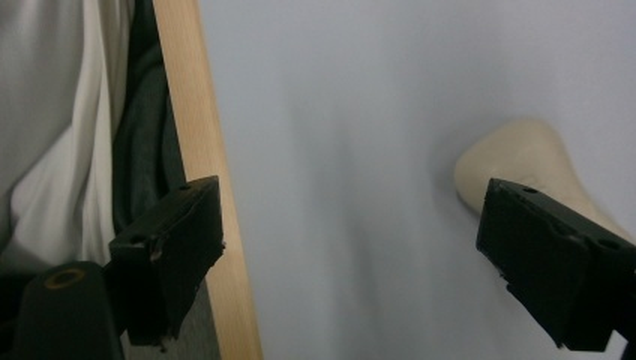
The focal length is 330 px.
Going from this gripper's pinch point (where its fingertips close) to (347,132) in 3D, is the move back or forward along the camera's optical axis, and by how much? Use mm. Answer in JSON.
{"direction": "forward", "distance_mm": 62}

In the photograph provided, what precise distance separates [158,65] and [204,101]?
86mm

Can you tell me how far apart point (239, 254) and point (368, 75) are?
120 mm

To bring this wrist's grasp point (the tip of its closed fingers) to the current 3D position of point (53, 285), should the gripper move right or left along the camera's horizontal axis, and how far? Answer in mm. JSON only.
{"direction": "left", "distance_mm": 53}

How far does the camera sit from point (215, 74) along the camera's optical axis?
177 mm

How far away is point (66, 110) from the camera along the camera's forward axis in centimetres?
22.2

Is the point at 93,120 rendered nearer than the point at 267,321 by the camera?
No

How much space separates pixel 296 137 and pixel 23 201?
211 mm

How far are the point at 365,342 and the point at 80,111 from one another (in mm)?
234

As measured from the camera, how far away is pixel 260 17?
0.174m

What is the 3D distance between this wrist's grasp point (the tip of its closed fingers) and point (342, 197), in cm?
6.4

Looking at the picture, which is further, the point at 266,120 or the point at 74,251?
the point at 74,251

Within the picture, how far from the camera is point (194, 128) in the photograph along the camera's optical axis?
18.6 centimetres

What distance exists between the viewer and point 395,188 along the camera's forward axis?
175 mm

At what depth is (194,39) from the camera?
17.8 cm

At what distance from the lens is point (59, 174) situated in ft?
0.739

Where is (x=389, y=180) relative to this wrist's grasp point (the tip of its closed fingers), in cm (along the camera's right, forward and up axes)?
(3.0, 6.2, 0.6)

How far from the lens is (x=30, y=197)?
231 mm

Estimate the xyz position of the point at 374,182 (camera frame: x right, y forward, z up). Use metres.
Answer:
(0.030, 0.175, -0.001)

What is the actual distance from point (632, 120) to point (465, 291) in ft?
0.401

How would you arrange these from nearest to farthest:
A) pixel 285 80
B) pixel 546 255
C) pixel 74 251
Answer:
pixel 546 255 < pixel 285 80 < pixel 74 251

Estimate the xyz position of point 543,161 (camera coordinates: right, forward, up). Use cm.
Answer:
(9.8, 14.0, 0.8)

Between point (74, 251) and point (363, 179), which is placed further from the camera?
point (74, 251)

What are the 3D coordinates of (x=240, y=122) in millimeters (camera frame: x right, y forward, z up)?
(-42, 177, 31)

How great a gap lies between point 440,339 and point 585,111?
142 mm

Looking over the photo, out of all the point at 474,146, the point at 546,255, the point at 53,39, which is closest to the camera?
the point at 546,255

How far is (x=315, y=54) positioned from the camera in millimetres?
174
